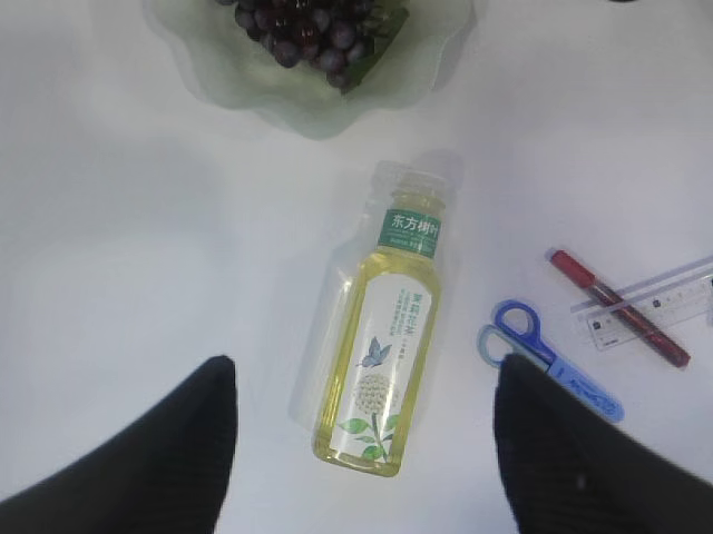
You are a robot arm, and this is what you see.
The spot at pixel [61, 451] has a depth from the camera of 394 millimeters.
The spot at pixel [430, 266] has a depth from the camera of 378 millimeters.
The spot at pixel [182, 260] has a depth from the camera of 411 millimeters.
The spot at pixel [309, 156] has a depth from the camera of 425 millimeters.
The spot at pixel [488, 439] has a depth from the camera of 415 millimeters.
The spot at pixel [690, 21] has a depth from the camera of 458 millimeters.
